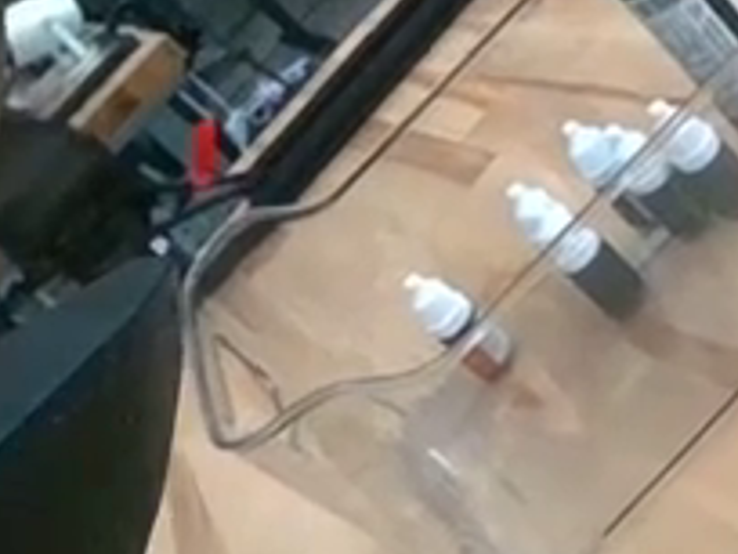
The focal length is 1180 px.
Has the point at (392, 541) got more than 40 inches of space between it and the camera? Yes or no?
no
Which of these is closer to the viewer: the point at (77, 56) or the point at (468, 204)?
the point at (468, 204)
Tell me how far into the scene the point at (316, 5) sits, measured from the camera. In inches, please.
173.2 inches
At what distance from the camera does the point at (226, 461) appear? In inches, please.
23.5 inches
